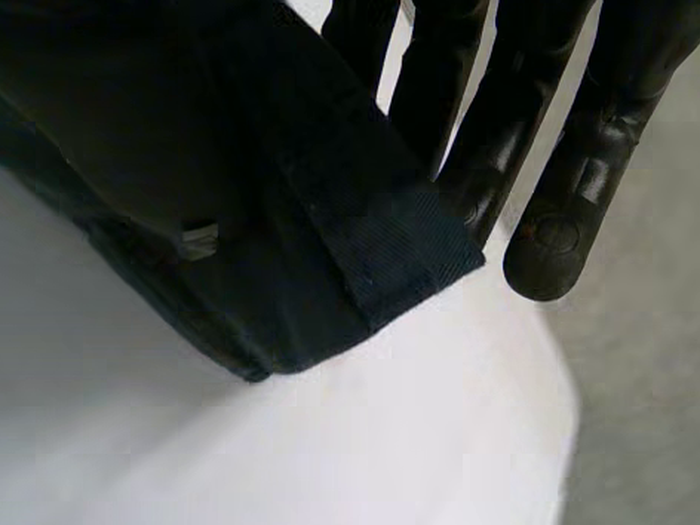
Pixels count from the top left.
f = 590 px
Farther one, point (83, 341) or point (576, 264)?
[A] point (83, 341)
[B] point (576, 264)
A
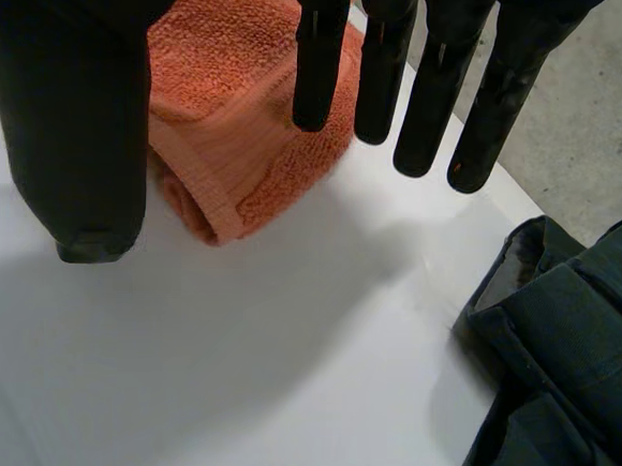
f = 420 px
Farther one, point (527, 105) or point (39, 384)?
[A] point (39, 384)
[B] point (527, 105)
B
